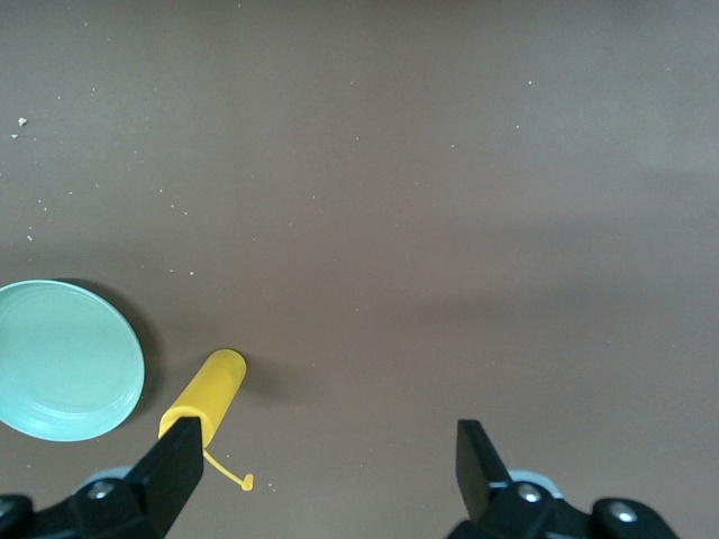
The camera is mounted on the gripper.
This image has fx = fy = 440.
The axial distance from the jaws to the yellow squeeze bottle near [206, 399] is 9.4 in.
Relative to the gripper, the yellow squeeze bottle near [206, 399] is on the left.
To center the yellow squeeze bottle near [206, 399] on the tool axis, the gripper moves 5.3 in to the left and 3.5 in down.
